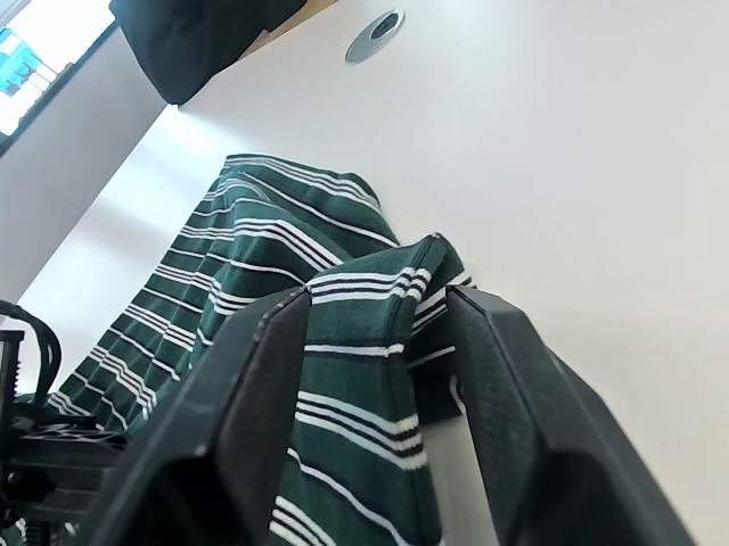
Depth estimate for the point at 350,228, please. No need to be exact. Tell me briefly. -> Close to 18 cm.
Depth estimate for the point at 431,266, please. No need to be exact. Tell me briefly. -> Close to 12 cm.
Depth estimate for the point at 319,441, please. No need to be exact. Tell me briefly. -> Close to 11 cm.
